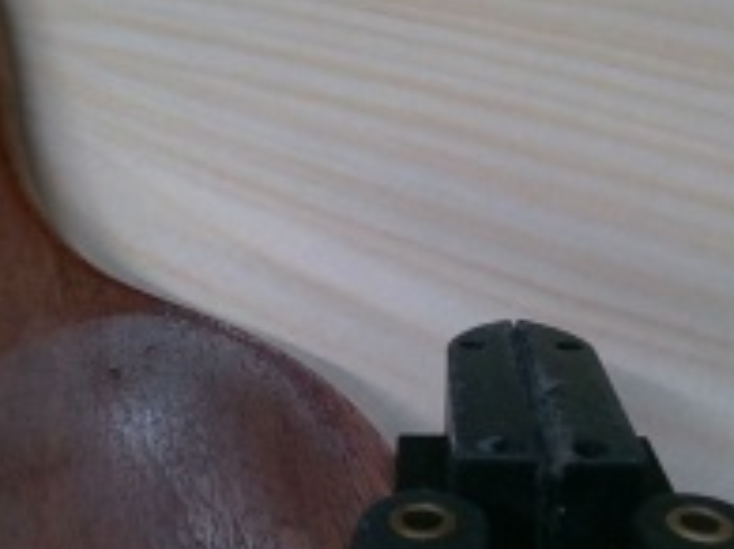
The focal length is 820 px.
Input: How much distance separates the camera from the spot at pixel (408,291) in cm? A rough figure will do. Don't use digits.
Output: thirteen centimetres
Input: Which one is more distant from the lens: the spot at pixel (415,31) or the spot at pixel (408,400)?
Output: the spot at pixel (415,31)
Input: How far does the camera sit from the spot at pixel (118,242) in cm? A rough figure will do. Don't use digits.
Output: fifteen centimetres
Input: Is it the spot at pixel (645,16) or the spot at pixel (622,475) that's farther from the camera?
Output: the spot at pixel (645,16)
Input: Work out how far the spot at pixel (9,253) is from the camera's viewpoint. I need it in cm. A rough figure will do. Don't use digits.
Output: thirteen centimetres
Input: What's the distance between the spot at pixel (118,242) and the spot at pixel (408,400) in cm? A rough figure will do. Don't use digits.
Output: six centimetres
